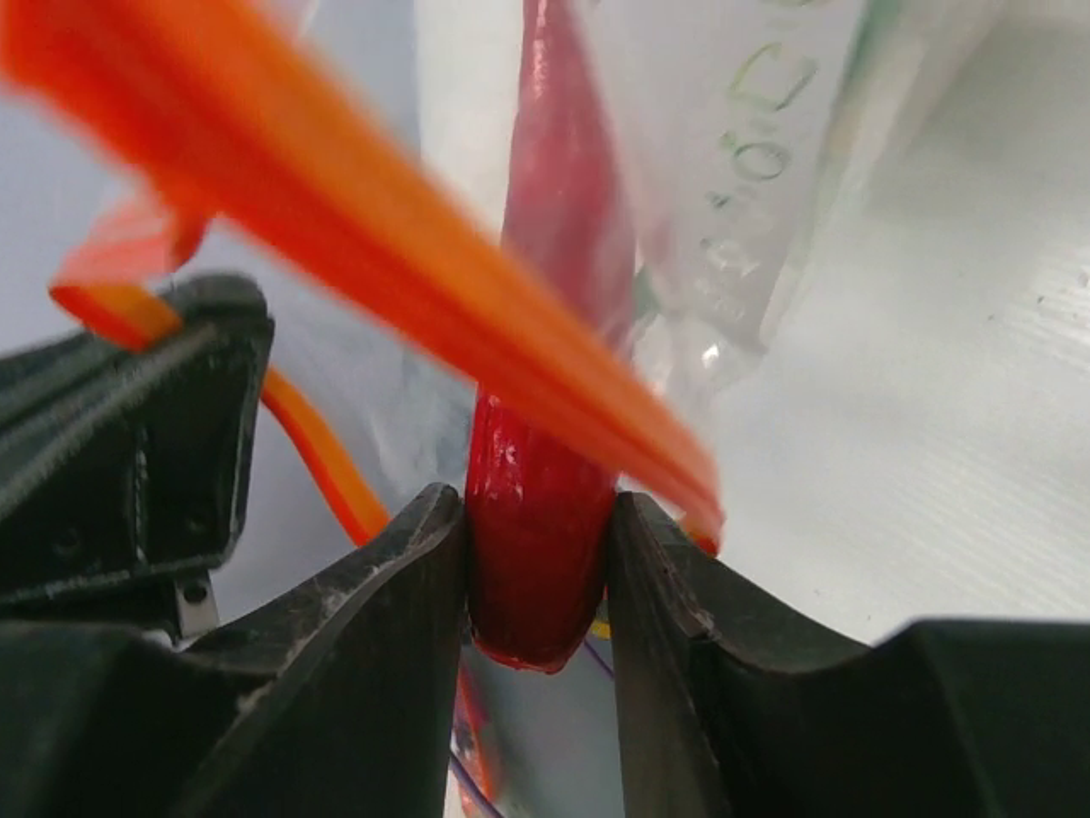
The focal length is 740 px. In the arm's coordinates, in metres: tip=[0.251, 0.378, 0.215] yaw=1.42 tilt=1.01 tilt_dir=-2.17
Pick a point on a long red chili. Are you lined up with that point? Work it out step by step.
Long red chili: at (539, 489)
Spot straight below the gripper: (1020, 302)
Error right in the image ≈ 0.018 m (measured parallel to the ground, though from here the point appears left of the landing spot)
Error up in the image ≈ 0.017 m (measured parallel to the ground, though from here the point appears below the landing spot)
Image right, in the arm's axes = (cos(yaw), sin(yaw)) = (cos(1.42), sin(1.42)) = (0.150, 0.989)
Image up, in the arm's axes = (-sin(yaw), cos(yaw)) = (-0.989, 0.150)
Move = error right * image right + error up * image up = 0.018 * (0.150, 0.989) + 0.017 * (-0.989, 0.150) = (-0.014, 0.020) m
Target = tip + move = (0.251, 0.378) + (-0.014, 0.020) = (0.237, 0.398) m
Length of the move = sqrt((-0.014)^2 + 0.020^2) = 0.024 m
Lined up (within 0.02 m)? 0.024 >= 0.02, so no
